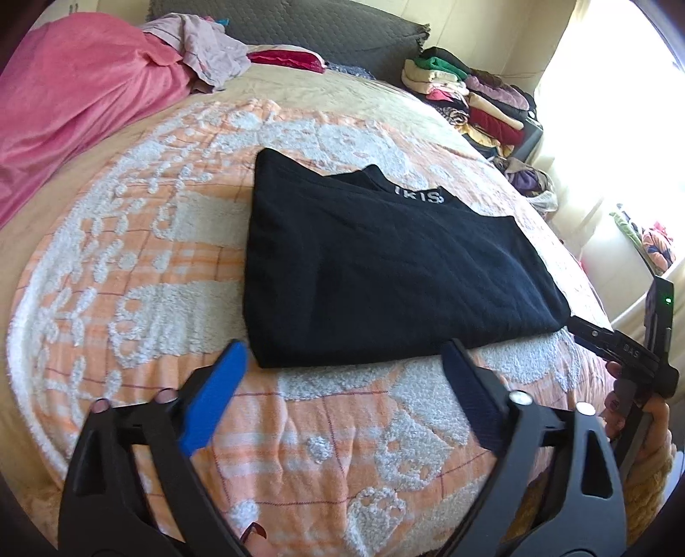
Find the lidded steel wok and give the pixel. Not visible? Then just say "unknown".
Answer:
unknown
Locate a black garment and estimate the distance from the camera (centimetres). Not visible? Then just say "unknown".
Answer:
(385,266), 21.8 cm
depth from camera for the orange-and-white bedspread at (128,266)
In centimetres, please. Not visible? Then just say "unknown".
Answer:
~17.2 cm
